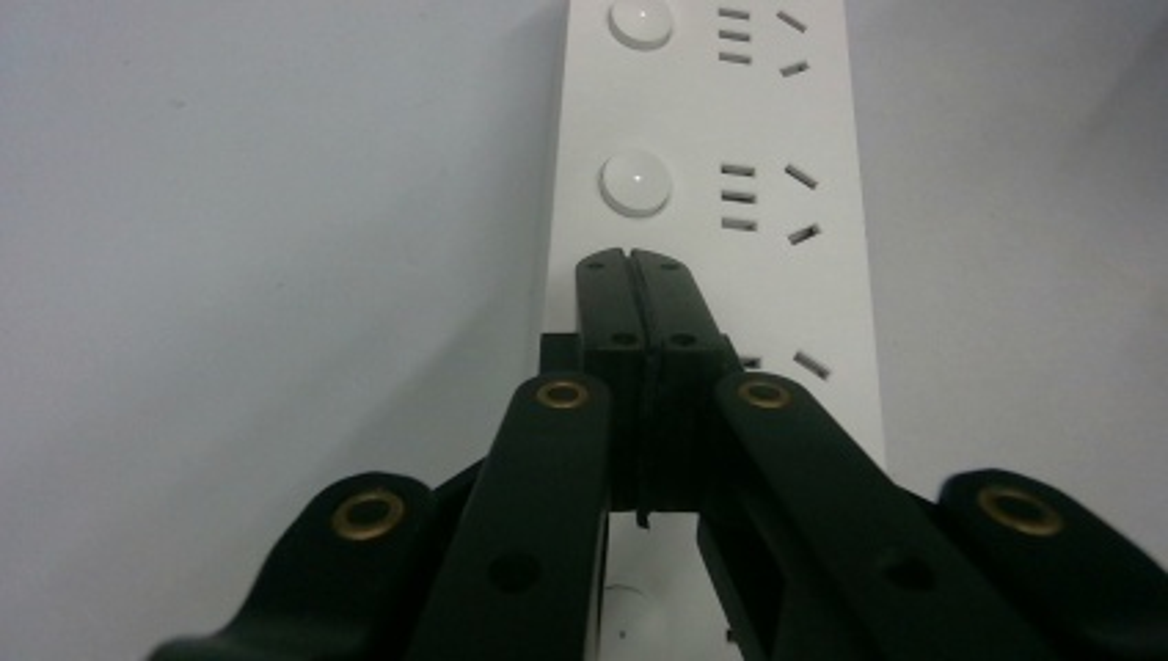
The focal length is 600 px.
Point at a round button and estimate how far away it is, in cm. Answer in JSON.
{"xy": [634, 174], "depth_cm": 12.5}
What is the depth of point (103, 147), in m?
0.146
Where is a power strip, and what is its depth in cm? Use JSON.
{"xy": [706, 161], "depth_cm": 13.0}
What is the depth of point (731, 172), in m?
0.132
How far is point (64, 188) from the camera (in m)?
0.142
